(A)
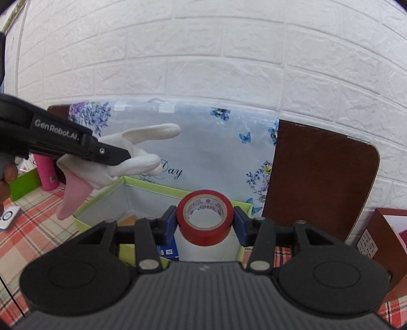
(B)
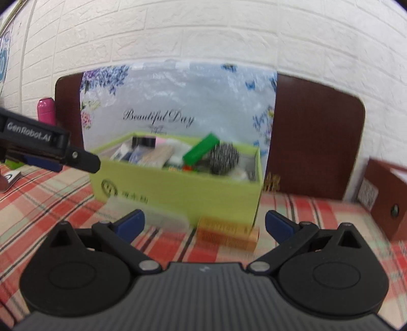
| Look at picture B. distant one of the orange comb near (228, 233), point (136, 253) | orange comb near (228, 233) |
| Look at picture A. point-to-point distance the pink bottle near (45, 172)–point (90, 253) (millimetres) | 590 |
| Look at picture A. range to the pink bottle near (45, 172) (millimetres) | 435 |
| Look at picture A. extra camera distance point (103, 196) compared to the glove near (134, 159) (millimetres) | 163 |
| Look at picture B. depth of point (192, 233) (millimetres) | 258 |
